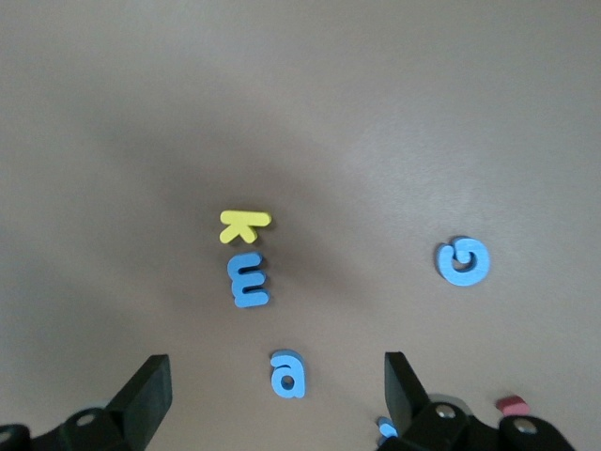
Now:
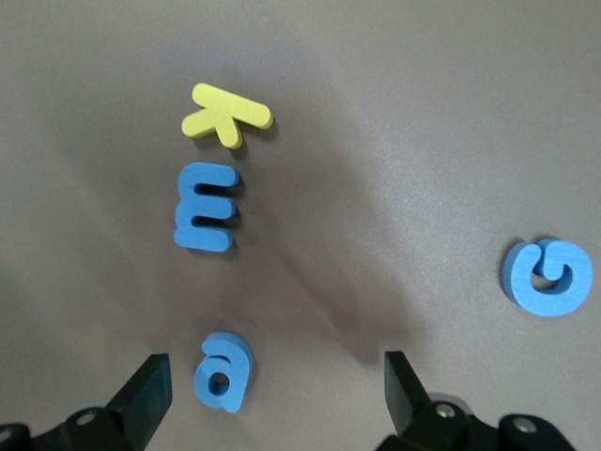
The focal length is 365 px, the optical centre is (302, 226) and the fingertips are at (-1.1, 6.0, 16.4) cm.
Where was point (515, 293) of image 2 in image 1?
[445, 276]
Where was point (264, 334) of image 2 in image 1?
[305, 344]
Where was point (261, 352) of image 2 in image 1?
[307, 356]
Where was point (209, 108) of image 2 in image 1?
[233, 224]
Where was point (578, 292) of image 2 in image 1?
[483, 266]
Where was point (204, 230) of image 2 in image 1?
[251, 294]
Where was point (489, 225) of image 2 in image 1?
[421, 238]
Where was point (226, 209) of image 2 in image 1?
[261, 278]
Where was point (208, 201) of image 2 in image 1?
[249, 276]
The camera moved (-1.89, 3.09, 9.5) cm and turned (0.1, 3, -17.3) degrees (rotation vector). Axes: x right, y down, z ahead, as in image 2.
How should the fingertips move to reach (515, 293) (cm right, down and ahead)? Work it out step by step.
In image 1: (445, 276)
Lens distortion: small
Without the rotation = (445, 276) rotated by (-0.1, -3, 17.3) degrees = (403, 313)
Shift in x = 403 - 515 = -112 px
Pixels from centre = 403 - 302 = 101 px
Depth = (focal length * move right - pixels from centre * move ahead) / shift = (365 * (-1.89) - 101 * 9.5) / (-112) = (-689.85 - 959.5) / (-112) = -1649.35 / (-112) = 14.7 cm
Right of the camera = (x - centre x) * depth / focal length = (515 - 302) * 14.7 / 365 = 8.6 cm
Down from the camera = (y - centre y) * depth / focal length = (293 - 226) * 14.7 / 365 = 2.7 cm
Offset = (right, down, depth) - fingertips = (8.6, 2.7, 14.7) - (-1.1, 6.0, 16.4) = (9.7, -3.3, -1.7) cm
Between the fingers? no
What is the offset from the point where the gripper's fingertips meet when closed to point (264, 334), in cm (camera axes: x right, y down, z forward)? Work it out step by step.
In image 1: (305, 344)
Lens distortion: small
Without the rotation = (305, 344) rotated by (-0.1, -3, 17.3) degrees = (251, 338)
Shift in x = 251 - 264 = -13 px
Pixels from centre = 251 - 302 = -51 px
Depth = (focal length * move right - pixels from centre * move ahead) / shift = (365 * (-1.89) - (-51) * 9.5) / (-13) = (-689.85 - (-484.5)) / (-13) = -205.35 / (-13) = 15.8 cm
Right of the camera = (x - centre x) * depth / focal length = (264 - 302) * 15.8 / 365 = -1.6 cm
Down from the camera = (y - centre y) * depth / focal length = (334 - 226) * 15.8 / 365 = 4.7 cm
Offset = (right, down, depth) - fingertips = (-1.6, 4.7, 15.8) - (-1.1, 6.0, 16.4) = (-0.5, -1.3, -0.6) cm
Between the fingers? maybe
